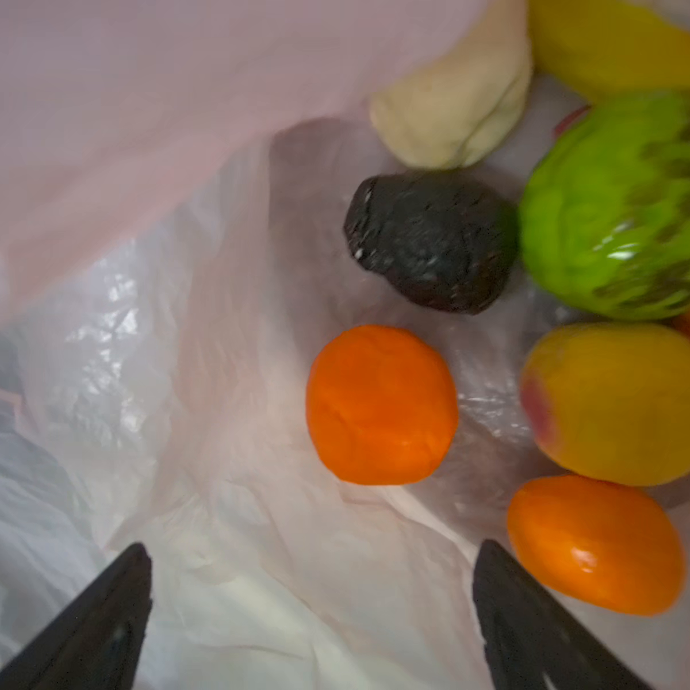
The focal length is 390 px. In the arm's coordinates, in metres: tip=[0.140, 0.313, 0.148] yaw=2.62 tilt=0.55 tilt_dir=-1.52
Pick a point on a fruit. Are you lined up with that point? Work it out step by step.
Fruit: at (380, 406)
Spot straight below the gripper: (369, 467)
Offset right in the image ≈ 0.005 m
Offset up in the image ≈ 0.025 m
Image right, in the arm's axes = (cos(yaw), sin(yaw)) = (cos(2.62), sin(2.62)) = (-0.867, 0.498)
Image up, in the arm's axes = (-sin(yaw), cos(yaw)) = (-0.498, -0.867)
Move = offset right * image right + offset up * image up = 0.005 * (-0.867, 0.498) + 0.025 * (-0.498, -0.867) = (-0.017, -0.019) m
Target = tip + move = (0.140, 0.313) + (-0.017, -0.019) = (0.123, 0.294) m
Length of the move = sqrt((-0.017)^2 + (-0.019)^2) = 0.025 m
Lined up (within 0.02 m)? 0.025 >= 0.02, so no
